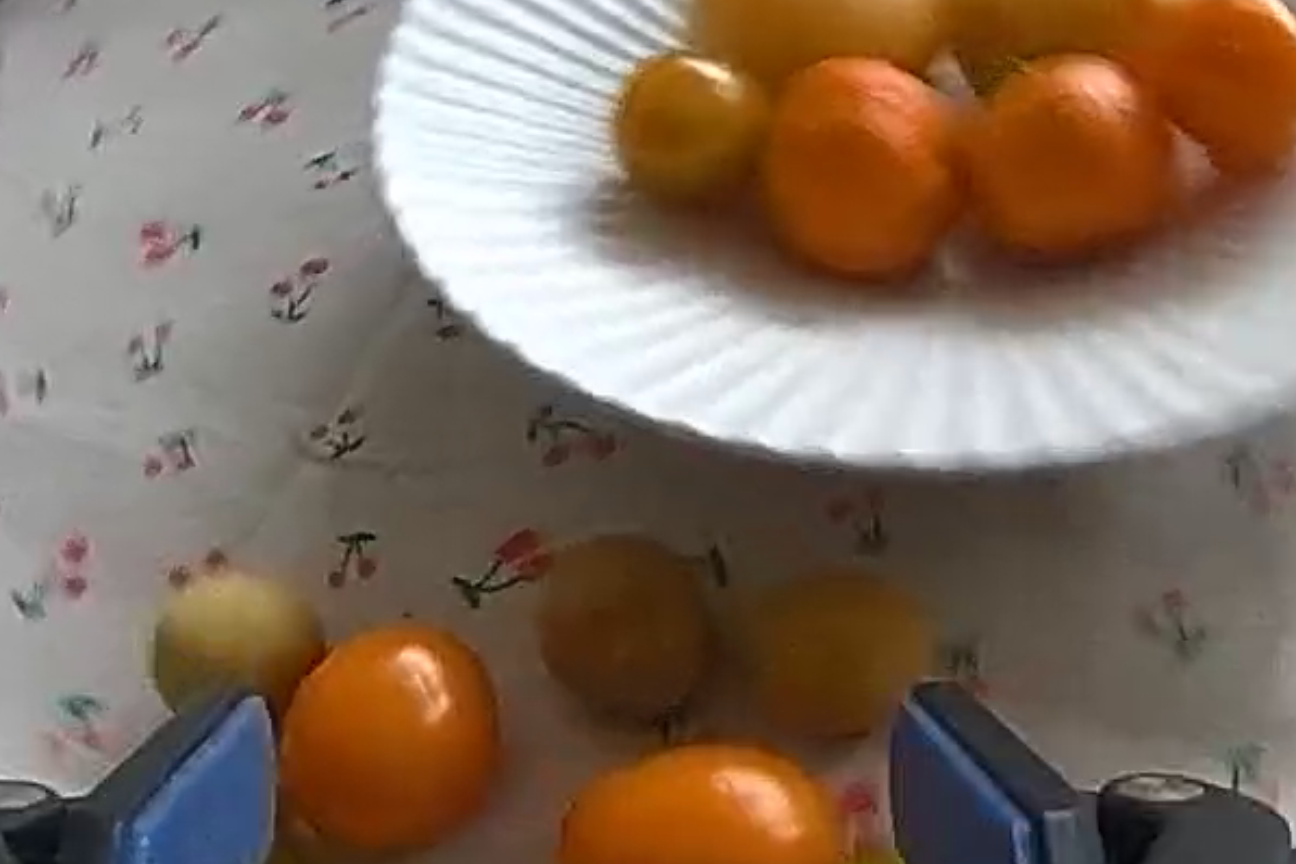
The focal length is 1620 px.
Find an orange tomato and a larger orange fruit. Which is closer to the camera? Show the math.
Orange tomato: pixel (394, 726), depth ≈ 22.7 cm
Larger orange fruit: pixel (695, 862), depth ≈ 20.3 cm
Compare the depths: 20.3 < 22.7
Closer: larger orange fruit
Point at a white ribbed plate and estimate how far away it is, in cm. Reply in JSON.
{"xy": [682, 324], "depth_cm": 26.3}
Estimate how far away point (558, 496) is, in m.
0.280
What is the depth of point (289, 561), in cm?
28.2
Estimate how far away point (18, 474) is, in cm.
31.0
